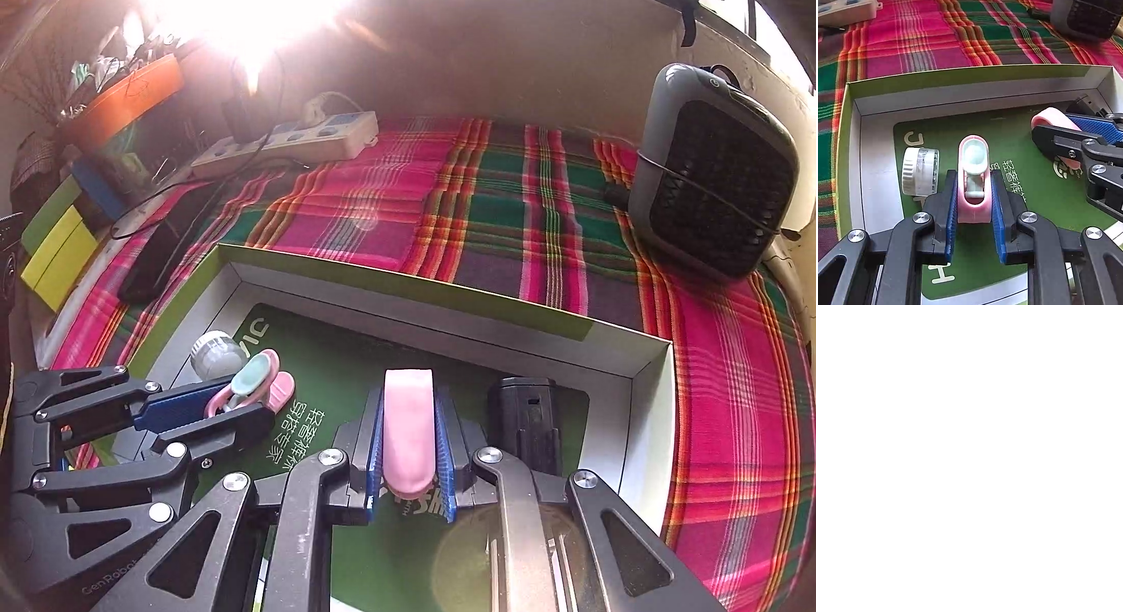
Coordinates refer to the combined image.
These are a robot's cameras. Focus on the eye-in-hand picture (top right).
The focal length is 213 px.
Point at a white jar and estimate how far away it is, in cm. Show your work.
Position in the image: (920, 171)
Edge pixels: (901, 173), (938, 175)
Span in the image = √((938 - 901)² + (175 - 173)²) = 37 px
True span ≈ 1.9 cm
Depth = focal length · true span / span in the image = 213 · 1.9 / 37 = 10.9 cm
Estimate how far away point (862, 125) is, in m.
0.14
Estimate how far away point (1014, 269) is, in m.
0.10
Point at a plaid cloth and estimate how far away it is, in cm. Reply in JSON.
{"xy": [917, 39], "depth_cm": 21.1}
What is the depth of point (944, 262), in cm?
6.6
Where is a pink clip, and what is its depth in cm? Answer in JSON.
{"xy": [974, 181], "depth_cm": 11.1}
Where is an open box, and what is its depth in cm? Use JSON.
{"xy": [849, 129], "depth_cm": 11.6}
